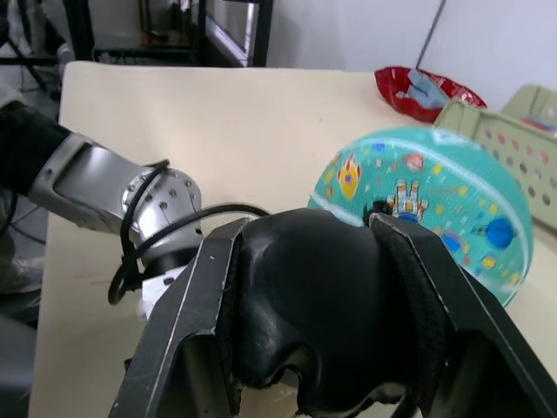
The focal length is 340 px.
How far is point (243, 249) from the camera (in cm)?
7.7
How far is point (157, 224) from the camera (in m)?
0.239
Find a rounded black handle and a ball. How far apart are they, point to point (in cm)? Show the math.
Rounded black handle: at (305, 306), depth ≈ 6.6 cm
Ball: at (426, 214), depth ≈ 21.7 cm
Difference in the image plane ≈ 9.0 cm
Depth difference = 21.7 - 6.6 = 15.1 cm
Total distance = sqrt(difference in the image plane^2 + depth difference^2) = sqrt(9.0^2 + 15.1^2) = 17.6 cm
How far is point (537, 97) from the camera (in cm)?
58.4
